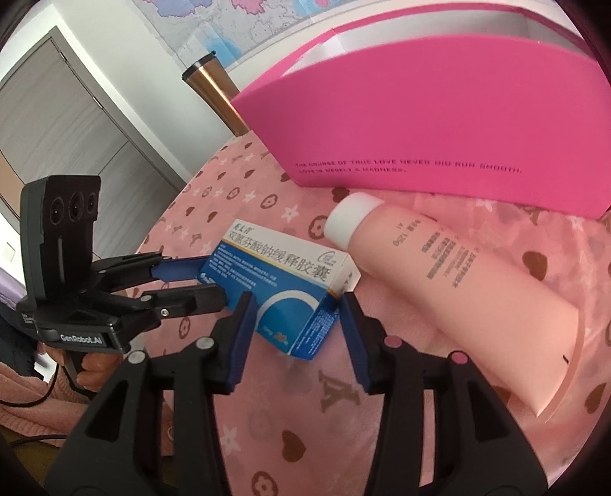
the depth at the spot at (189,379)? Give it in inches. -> ~2 in
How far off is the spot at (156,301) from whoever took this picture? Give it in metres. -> ~0.12 m
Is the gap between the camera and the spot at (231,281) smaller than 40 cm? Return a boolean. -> true
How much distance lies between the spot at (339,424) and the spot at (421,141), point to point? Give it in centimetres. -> ~16 cm
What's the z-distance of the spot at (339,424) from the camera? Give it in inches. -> ~4 in
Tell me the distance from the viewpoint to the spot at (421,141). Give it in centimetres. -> ~11 cm
